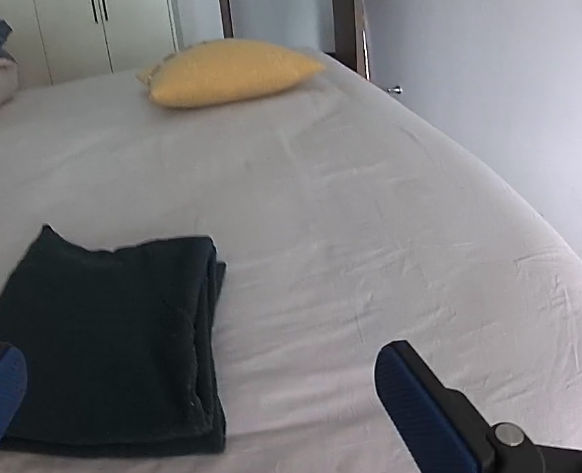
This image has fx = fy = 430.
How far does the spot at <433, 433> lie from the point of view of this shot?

About 3.4 in from the camera.

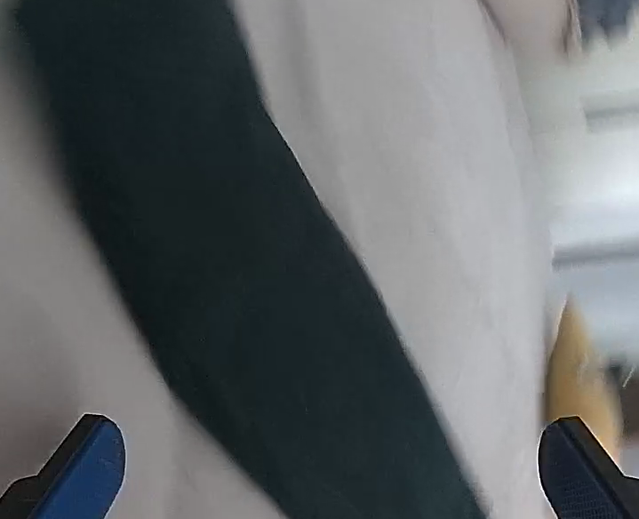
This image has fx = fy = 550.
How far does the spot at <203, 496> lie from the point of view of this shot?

About 6.8 in from the camera.

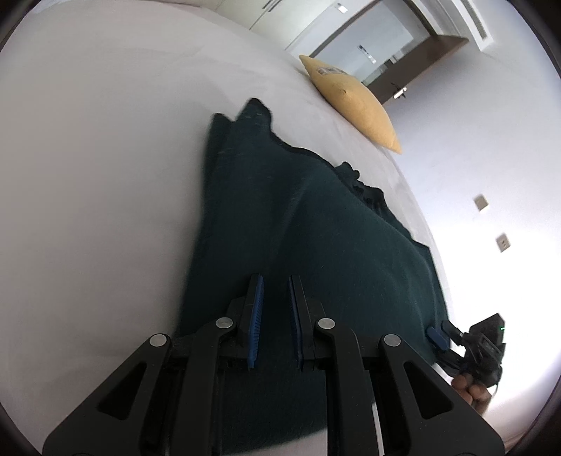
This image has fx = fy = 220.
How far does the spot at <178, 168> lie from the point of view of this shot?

About 5.9 in from the camera.

